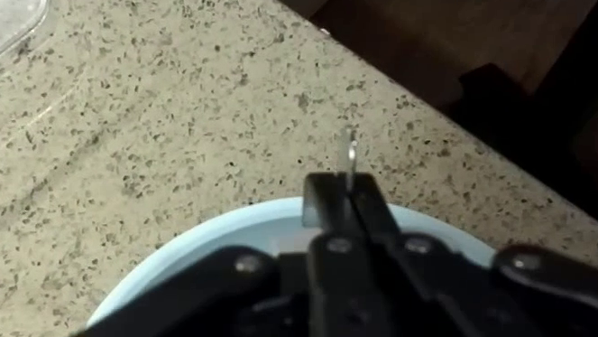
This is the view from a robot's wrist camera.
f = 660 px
Operator: need distance the surface at 416,60 to the surface at 482,146
A. 1080 millimetres
B. 1535 millimetres
C. 3104 millimetres
D. 2183 millimetres
Robot: A. 1080 millimetres
Operator: need distance the surface at 516,305 to the surface at 246,272
A. 26 millimetres
B. 75 millimetres
C. 127 millimetres
D. 44 millimetres
Robot: D. 44 millimetres
Operator: need distance the surface at 107,42 to the surface at 180,57
A. 42 millimetres
B. 27 millimetres
Robot: A. 42 millimetres
Operator: Quick sanity check: the surface at 180,57 more than 160 millimetres out from the camera?
A. Yes
B. No
Robot: A. Yes
Operator: Estimate how far from the lens the surface at 503,14 is.
A. 2856 millimetres
B. 1455 millimetres
Robot: B. 1455 millimetres
Operator: Give me the range from the camera to the surface at 416,60.
A. 4250 millimetres
B. 1392 millimetres
C. 2020 millimetres
D. 2930 millimetres
Robot: B. 1392 millimetres
